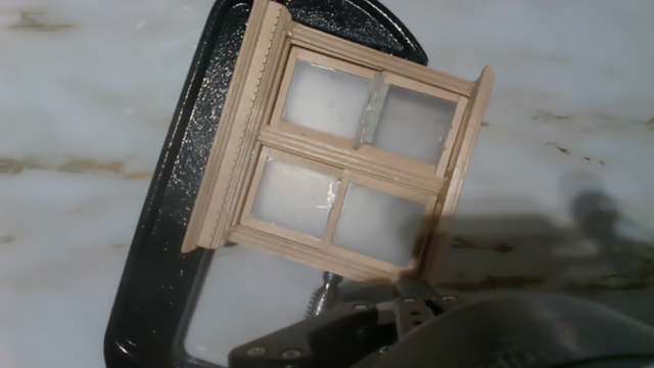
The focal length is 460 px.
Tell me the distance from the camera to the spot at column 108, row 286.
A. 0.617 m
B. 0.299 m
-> B
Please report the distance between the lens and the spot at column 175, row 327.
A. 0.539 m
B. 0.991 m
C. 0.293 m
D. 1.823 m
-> C
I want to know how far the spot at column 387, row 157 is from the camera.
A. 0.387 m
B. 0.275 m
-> B
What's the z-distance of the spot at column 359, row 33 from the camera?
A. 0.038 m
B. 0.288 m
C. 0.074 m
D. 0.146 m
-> B
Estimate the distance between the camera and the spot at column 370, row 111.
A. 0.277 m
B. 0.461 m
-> A
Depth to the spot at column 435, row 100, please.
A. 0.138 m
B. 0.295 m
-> B
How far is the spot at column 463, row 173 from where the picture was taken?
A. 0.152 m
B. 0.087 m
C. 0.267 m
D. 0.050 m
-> C
